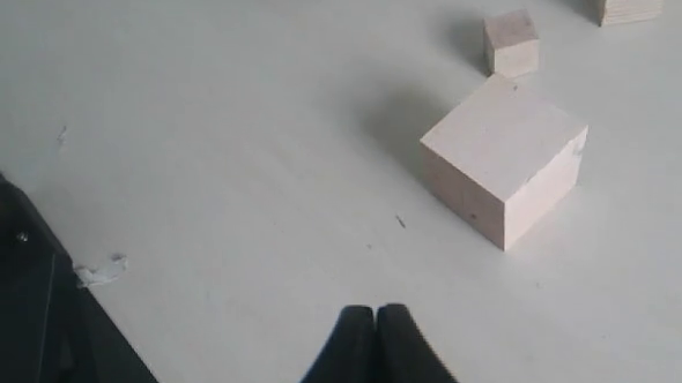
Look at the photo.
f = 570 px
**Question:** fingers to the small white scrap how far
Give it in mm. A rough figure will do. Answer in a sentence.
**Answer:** The separation between the fingertips and the small white scrap measures 443 millimetres.

